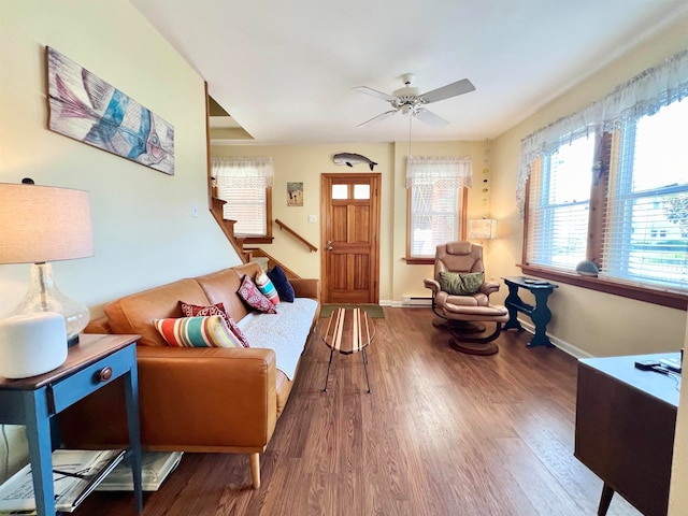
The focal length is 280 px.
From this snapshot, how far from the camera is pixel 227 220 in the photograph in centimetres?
319

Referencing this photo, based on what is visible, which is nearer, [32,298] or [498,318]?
[32,298]

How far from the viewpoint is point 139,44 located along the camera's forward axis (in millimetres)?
1811

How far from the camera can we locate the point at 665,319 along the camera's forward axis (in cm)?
192

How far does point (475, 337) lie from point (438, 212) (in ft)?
6.98

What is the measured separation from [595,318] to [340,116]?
10.9ft

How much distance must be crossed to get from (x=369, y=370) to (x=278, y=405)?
1.15 m

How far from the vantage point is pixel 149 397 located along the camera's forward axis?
127 centimetres

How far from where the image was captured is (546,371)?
240 cm

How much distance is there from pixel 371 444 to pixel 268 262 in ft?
11.1

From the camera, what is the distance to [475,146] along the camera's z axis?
4309mm

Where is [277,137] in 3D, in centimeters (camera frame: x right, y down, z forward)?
(-97, -177, 414)

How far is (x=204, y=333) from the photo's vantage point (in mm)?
1388

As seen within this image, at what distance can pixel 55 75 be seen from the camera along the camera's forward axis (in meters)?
1.27

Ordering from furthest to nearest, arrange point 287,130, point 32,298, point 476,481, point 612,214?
point 287,130 → point 612,214 → point 476,481 → point 32,298

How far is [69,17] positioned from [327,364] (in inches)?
105

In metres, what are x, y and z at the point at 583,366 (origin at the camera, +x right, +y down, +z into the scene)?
(0.99, 0.45, 1.16)

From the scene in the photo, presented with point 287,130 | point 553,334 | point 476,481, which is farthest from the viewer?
point 287,130

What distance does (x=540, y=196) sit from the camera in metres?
3.25

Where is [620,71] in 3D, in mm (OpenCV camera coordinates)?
(2208, -1488, 2250)

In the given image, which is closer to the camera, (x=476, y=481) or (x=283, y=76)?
(x=476, y=481)

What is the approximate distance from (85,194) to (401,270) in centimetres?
396

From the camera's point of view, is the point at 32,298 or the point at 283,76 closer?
the point at 32,298
